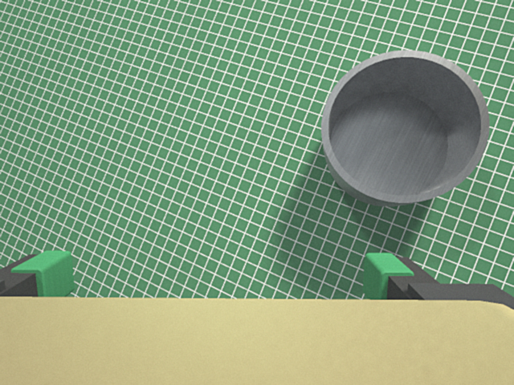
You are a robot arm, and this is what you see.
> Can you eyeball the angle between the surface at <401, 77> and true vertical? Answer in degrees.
roughly 2°
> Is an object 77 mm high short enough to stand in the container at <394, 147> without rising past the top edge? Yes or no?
no
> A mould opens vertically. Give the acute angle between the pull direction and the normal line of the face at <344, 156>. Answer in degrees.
roughly 0°
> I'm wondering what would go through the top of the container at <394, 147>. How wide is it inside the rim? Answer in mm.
roughly 71 mm
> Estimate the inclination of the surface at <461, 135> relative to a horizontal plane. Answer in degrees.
roughly 88°
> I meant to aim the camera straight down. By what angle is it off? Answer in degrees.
roughly 14°
